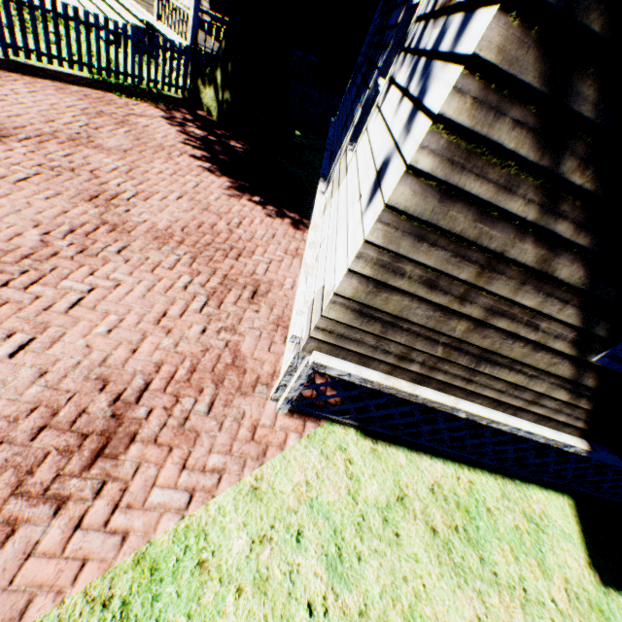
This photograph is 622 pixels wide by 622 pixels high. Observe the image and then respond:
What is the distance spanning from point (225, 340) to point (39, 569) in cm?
227

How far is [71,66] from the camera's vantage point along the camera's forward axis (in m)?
7.38

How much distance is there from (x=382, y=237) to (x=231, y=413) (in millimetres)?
2262

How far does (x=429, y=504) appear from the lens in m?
3.23

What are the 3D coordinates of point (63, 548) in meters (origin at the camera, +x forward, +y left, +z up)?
(2.04, 1.63, -1.56)

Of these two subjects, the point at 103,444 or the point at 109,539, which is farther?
the point at 103,444

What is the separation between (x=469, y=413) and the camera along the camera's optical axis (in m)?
2.85

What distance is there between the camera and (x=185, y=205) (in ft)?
17.6

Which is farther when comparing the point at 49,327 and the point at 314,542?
the point at 49,327

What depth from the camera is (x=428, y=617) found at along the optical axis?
2.55 metres

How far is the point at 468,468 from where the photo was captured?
12.3 feet

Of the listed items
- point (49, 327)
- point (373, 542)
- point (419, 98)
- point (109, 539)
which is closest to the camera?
point (419, 98)

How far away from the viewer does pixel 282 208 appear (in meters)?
6.68

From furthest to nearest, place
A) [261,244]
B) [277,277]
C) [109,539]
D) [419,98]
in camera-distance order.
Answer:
[261,244] > [277,277] > [109,539] > [419,98]

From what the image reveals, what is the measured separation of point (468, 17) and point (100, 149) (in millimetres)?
6320

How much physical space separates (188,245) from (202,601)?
4051 mm

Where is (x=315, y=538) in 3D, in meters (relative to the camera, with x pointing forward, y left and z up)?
(2.64, -0.04, -1.93)

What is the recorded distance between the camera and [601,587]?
3312 millimetres

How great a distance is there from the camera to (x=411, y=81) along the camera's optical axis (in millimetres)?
2148

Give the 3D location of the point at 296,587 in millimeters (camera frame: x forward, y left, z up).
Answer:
(2365, 107, -2103)

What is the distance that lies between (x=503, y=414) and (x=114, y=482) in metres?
3.42

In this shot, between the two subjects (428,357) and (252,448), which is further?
(252,448)

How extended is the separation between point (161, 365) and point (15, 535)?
1.52 m
